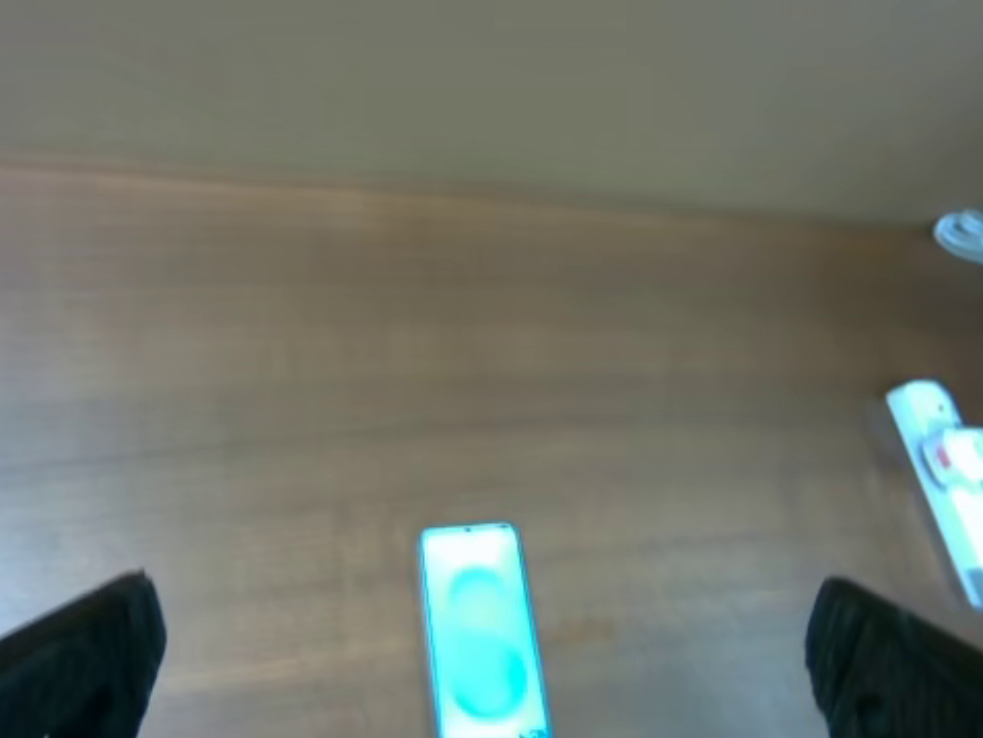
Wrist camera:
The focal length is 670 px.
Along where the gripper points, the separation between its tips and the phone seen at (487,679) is 223mm.
